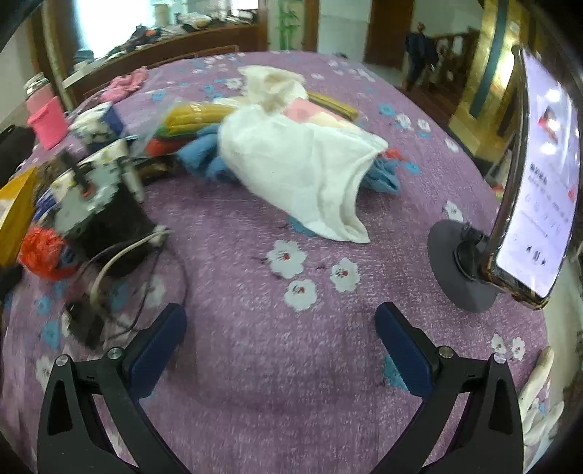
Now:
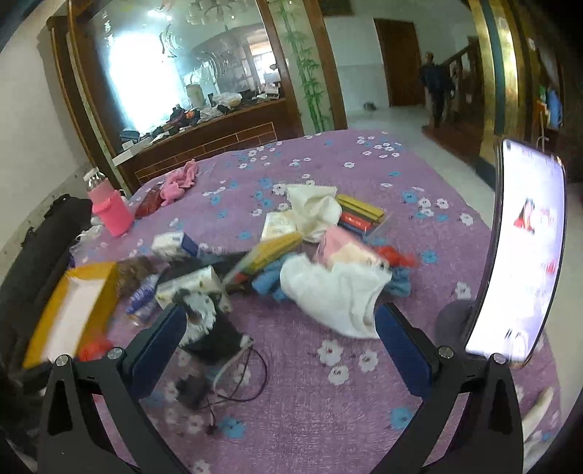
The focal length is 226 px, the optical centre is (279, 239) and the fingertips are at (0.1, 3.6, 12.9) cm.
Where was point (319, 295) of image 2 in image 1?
[275, 158]
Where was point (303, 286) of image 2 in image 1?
[252, 140]
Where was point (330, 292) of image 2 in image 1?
[292, 156]
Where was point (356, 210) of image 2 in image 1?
[325, 104]
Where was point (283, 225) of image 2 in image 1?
[232, 106]
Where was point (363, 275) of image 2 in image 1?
[342, 140]
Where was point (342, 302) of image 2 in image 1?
[310, 176]
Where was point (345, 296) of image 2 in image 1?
[315, 168]
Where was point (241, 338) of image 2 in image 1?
[153, 229]
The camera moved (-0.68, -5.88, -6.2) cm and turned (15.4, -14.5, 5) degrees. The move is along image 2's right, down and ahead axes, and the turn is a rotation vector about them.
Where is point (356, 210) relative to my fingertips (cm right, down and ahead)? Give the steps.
Same point in image 1: (325, 104)
Lens distortion: too large to triangulate
Depth ≈ 29.6 cm
Right of the camera ≈ 10.5 cm
Down from the camera ≈ -4.0 cm
Offset = (right, down, depth) - fingertips = (10.5, -4.0, 29.6) - (0.1, 3.6, 12.9) = (10.4, -7.6, 16.7) cm
Between the fingers? no
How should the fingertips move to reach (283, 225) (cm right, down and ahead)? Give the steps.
Same point in image 1: (232, 106)
Lens distortion: too large to triangulate
Depth ≈ 30.5 cm
Right of the camera = (x - centre x) × depth / focal length = (283 - 279) × 30.5 / 226 = 0.5 cm
Down from the camera = (y - centre y) × depth / focal length = (225 - 239) × 30.5 / 226 = -1.9 cm
Offset = (right, down, depth) - fingertips = (0.5, -1.9, 30.5) - (0.1, 3.6, 12.9) = (0.4, -5.5, 17.6) cm
Between the fingers? no
